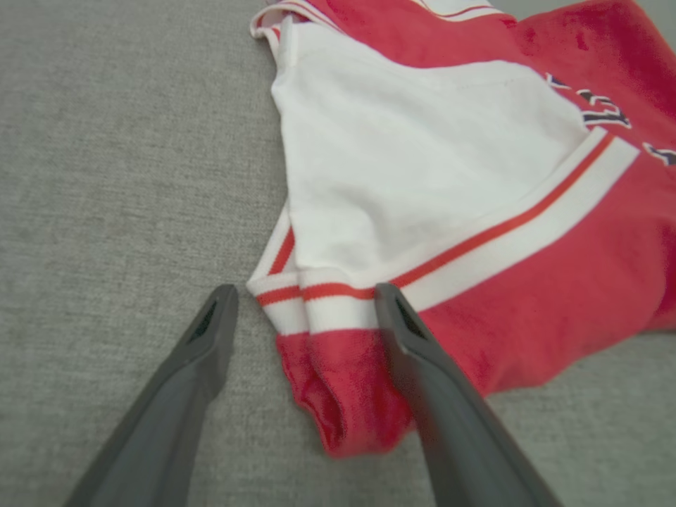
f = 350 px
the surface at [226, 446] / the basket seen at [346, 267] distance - Not in this picture
